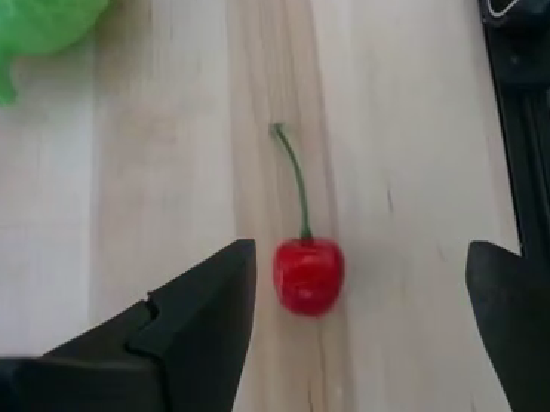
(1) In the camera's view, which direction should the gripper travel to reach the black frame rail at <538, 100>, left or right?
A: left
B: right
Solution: B
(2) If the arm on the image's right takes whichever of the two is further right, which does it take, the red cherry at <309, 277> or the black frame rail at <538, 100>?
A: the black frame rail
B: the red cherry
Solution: A
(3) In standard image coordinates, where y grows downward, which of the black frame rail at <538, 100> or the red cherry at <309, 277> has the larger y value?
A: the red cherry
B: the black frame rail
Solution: A
